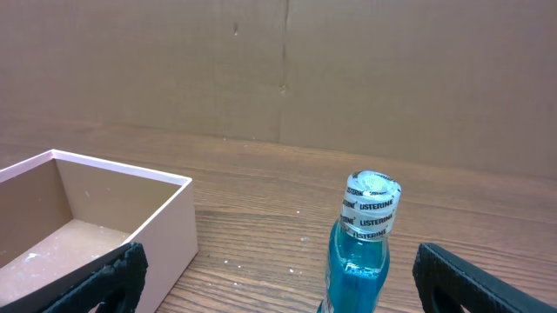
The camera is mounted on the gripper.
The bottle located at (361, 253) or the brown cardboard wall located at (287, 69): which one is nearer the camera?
Looks like the bottle.
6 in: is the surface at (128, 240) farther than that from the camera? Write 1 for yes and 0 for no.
1
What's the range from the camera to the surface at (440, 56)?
The camera is 0.504 m from the surface at (440, 56).
